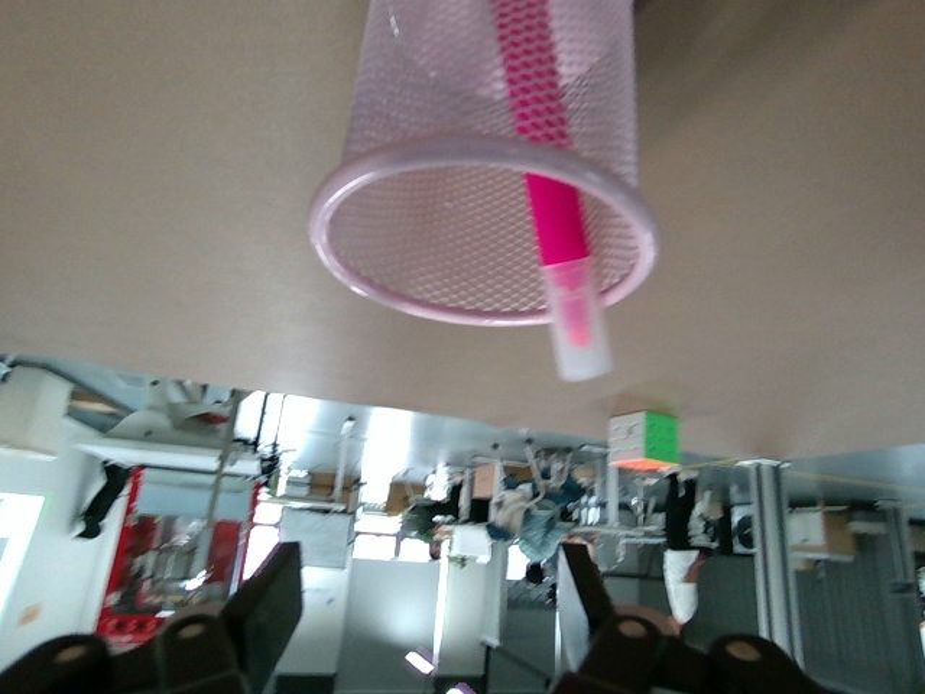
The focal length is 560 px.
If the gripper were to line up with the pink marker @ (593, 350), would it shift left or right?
Right

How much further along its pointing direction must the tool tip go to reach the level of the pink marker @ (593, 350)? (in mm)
18 millimeters

